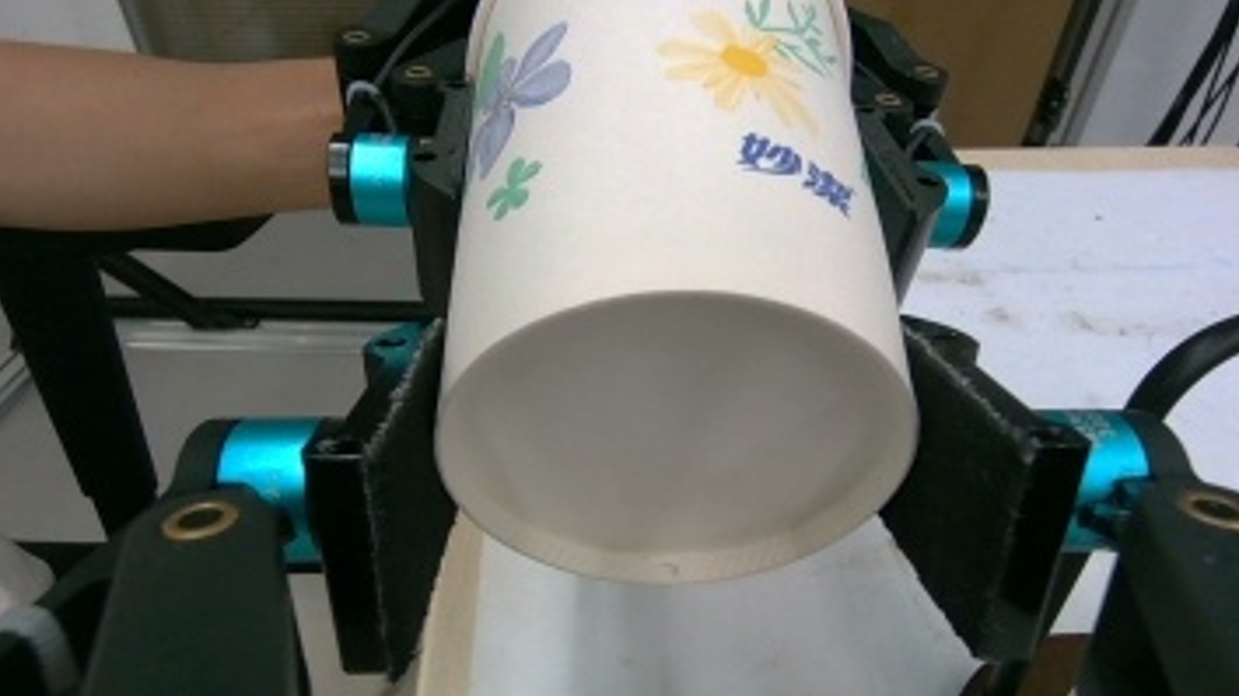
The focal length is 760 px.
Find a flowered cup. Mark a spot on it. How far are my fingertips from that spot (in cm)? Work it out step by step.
Where the fingertips would meet: at (661, 459), depth ≈ 11.2 cm
Flowered cup: at (677, 421), depth ≈ 8.0 cm
Forward = object depth − fingertip depth = 8.0 − 11.2 = -3.2 cm
Right of the fingertips ≈ -0.1 cm
Down from the fingertips ≈ -0.6 cm
Total distance = √(forward² + right² + down²) = √((-3.2)² + (-0.1)² + (-0.6)²) = 3.3 cm
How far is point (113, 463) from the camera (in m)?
0.516
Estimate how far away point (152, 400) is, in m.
1.280
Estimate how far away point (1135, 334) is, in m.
0.356
